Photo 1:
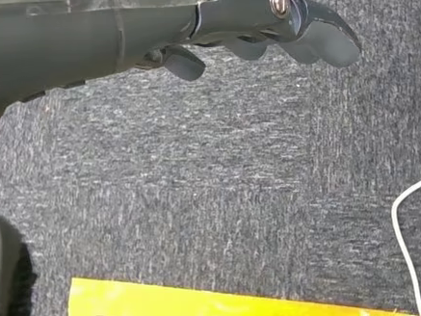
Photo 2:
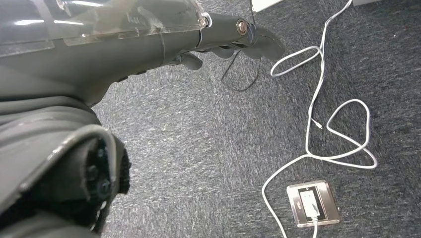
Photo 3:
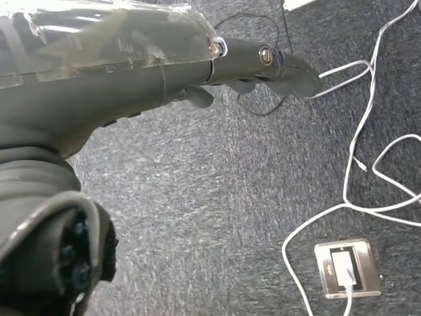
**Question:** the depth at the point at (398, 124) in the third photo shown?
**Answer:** 27.3 in

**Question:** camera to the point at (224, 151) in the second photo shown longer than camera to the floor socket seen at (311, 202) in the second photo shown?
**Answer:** Yes

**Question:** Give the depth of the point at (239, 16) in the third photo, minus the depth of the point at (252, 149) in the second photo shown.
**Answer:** 5.2 in

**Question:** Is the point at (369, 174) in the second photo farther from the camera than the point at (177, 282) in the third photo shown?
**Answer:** No

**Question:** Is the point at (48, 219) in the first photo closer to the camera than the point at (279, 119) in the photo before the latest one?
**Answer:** No

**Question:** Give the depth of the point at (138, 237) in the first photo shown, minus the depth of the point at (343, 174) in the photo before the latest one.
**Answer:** 5.3 in

